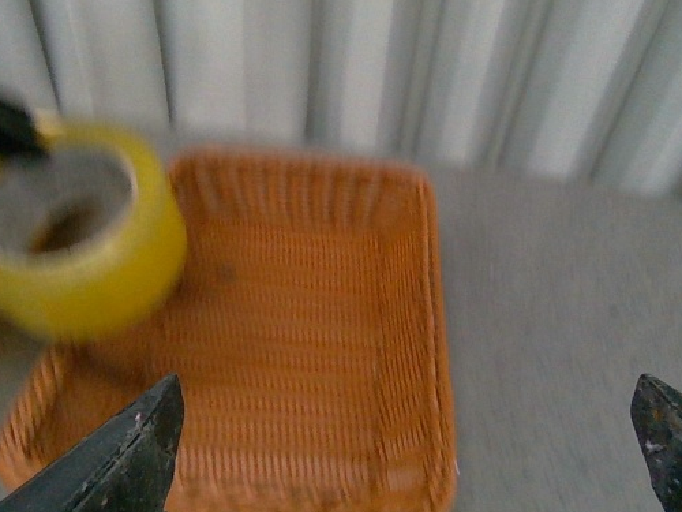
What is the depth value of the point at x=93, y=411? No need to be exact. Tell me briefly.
Maybe 13 inches.
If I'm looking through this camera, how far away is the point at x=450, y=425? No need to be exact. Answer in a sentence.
The camera is 12 inches from the point at x=450, y=425.
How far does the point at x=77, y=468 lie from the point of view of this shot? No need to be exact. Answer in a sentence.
I'd estimate 3 inches.
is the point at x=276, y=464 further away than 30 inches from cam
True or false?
false
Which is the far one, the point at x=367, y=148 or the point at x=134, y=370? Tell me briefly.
Looks like the point at x=367, y=148.
